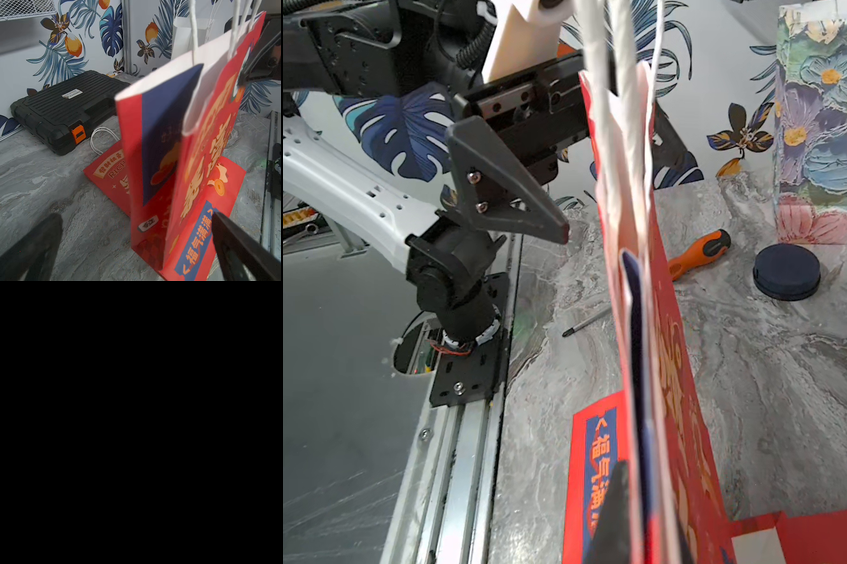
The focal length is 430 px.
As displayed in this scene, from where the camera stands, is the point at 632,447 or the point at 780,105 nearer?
the point at 632,447

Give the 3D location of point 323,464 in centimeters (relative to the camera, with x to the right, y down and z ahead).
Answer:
(-23.6, 16.9, 50.2)

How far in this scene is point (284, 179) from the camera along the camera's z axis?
1.584 feet

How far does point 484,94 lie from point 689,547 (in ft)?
0.829

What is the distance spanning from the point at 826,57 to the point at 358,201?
0.516 m

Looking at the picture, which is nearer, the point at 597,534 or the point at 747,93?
the point at 597,534

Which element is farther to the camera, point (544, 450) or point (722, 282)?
point (722, 282)

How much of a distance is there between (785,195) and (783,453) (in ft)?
1.006

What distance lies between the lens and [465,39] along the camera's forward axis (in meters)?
0.310

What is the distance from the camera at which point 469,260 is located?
1.602ft

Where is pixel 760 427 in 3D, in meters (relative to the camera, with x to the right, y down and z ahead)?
(0.186, 0.128, 0.389)

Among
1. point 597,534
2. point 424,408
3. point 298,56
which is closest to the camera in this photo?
point 597,534

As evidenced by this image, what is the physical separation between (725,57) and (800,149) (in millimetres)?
281

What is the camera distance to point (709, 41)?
0.649m

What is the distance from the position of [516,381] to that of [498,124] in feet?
1.038

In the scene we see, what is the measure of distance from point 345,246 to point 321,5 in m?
0.501

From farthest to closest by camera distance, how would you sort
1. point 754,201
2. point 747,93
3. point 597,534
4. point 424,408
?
point 747,93, point 754,201, point 424,408, point 597,534

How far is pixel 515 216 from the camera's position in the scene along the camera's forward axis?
0.866 ft

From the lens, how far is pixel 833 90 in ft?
1.380

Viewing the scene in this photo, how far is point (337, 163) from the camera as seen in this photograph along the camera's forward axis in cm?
48.3

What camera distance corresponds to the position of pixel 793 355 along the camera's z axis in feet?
1.410

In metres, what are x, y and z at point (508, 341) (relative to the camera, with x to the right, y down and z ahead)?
(-0.065, 0.067, 0.567)

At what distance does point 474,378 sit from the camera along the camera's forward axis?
522mm
